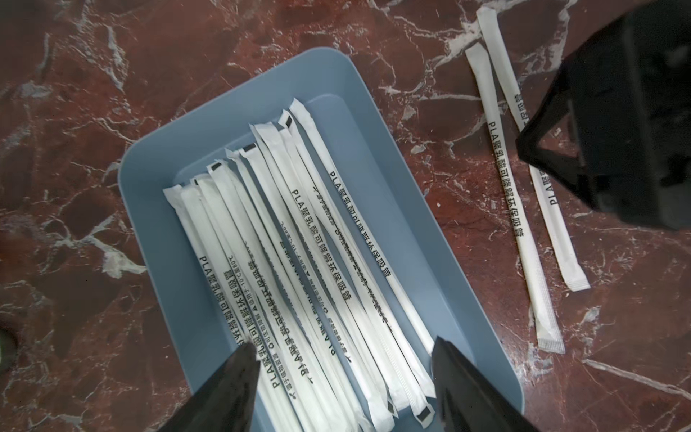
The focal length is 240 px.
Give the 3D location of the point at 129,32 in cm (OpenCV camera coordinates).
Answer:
(-20.9, -16.5, 23.4)

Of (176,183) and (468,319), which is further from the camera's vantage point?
(176,183)

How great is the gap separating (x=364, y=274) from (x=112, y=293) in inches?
8.37

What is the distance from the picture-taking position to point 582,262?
189mm

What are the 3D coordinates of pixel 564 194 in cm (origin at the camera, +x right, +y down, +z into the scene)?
(17.8, -1.5, 19.6)

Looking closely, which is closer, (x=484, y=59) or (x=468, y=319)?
(x=468, y=319)

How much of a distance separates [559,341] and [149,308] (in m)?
0.324

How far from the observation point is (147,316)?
200 mm

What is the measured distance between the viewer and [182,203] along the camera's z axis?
19.9 centimetres

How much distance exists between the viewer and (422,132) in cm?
20.8

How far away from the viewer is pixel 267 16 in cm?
23.0

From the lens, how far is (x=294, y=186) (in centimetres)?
19.6

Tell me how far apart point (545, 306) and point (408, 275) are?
0.106 m

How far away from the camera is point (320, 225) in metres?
0.195

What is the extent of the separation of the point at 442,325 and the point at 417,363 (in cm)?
3.2

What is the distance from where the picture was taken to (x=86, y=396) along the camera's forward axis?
19.4 cm

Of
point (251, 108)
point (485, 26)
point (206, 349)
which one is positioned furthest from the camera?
point (485, 26)

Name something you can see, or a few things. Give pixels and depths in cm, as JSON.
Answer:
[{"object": "shallow blue-grey plastic storage box", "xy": [209, 123], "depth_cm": 18.7}]
